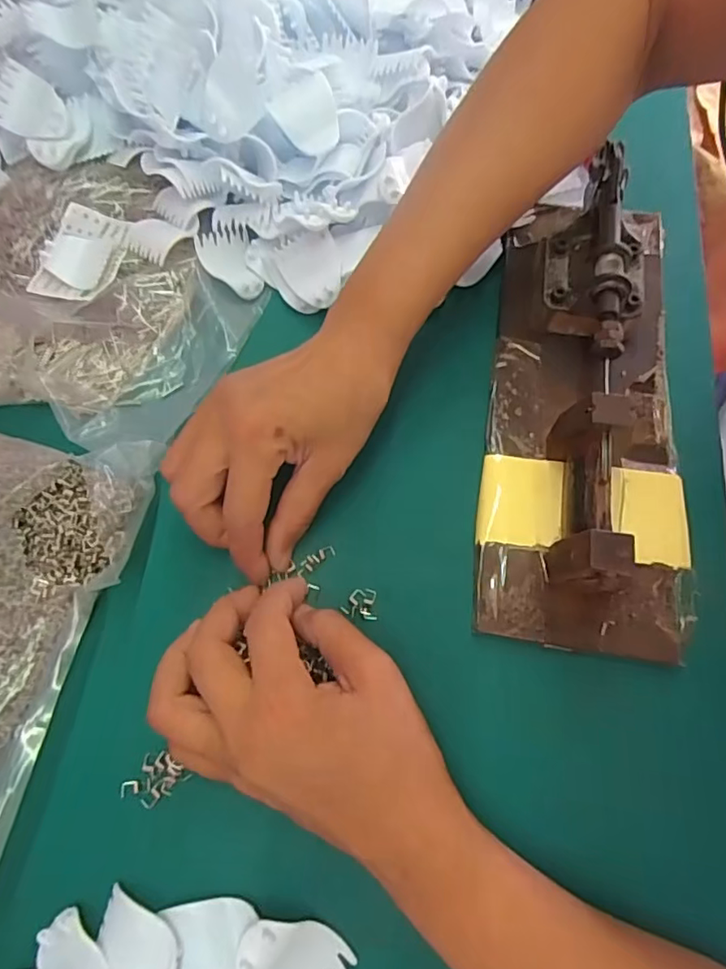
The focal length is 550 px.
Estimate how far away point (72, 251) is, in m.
0.35
